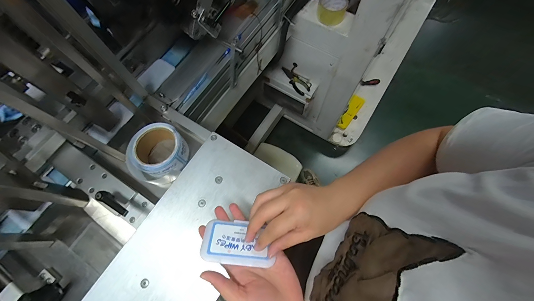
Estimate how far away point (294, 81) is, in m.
0.98
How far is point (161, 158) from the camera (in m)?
0.44
